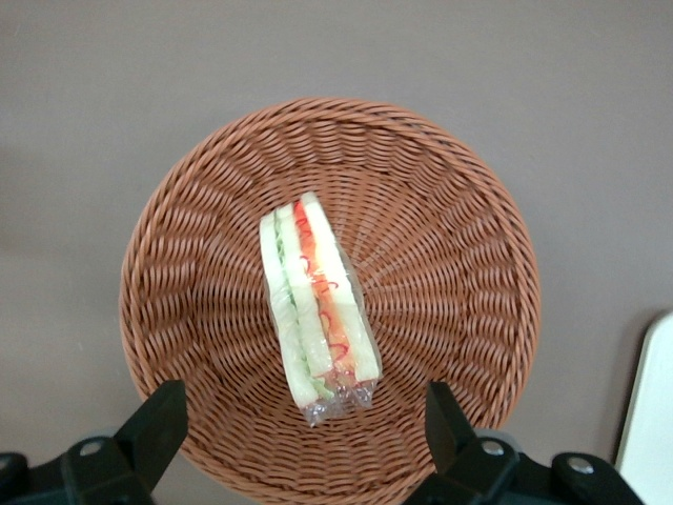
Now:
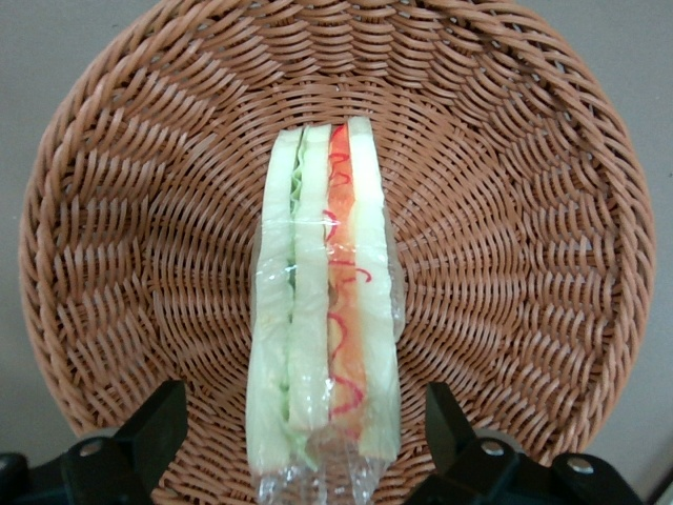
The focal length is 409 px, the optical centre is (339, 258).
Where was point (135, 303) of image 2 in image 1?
[200, 362]
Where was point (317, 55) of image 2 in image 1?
[269, 164]
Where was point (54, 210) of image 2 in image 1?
[138, 311]
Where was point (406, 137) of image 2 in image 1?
[343, 193]
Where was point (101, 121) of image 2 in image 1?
[153, 248]
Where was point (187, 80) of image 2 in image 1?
[196, 206]
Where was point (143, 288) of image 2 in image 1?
[202, 350]
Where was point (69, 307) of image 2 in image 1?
[161, 373]
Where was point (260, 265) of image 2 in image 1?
[272, 299]
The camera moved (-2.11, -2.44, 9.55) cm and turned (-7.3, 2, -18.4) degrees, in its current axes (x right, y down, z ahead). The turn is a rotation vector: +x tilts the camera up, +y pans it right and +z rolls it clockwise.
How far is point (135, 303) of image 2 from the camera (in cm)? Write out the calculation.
Match in image 1: (200, 362)
Lens distortion: small
With the camera's turn undone = (200, 362) rotated by (7.3, -2, 18.4) degrees = (169, 259)
Shift in y = 259 - 303 = -44 px
Pixels from centre = 259 - 258 = 1 px
Depth = (focal length × move down - pixels from centre × move ahead) / shift = (409 × (-2.44) - 1 × 9.55) / (-44) = (-997.96 - 9.55) / (-44) = -1007.51 / (-44) = 22.9 cm
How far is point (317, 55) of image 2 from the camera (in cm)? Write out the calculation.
Match in image 1: (269, 164)
Lens distortion: small
With the camera's turn undone = (269, 164) rotated by (7.3, -2, 18.4) degrees = (295, 87)
Shift in y = 87 - 55 = 32 px
Pixels from centre = 87 - 258 = -171 px
Depth = (focal length × move down - pixels from centre × move ahead) / shift = (409 × (-2.44) - (-171) × 9.55) / 32 = (-997.96 - (-1633.05)) / 32 = 635.09 / 32 = 19.8 cm
